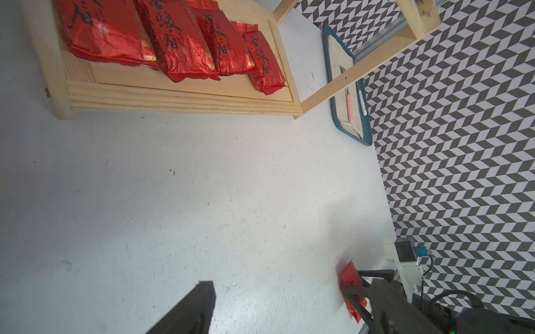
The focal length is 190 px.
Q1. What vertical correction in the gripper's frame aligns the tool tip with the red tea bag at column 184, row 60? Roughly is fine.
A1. It's 0.10 metres up.

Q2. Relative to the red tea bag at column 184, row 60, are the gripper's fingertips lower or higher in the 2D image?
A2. The gripper's fingertips are lower in the 2D image.

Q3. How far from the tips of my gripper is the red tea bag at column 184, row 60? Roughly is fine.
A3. Distance is 0.22 metres.

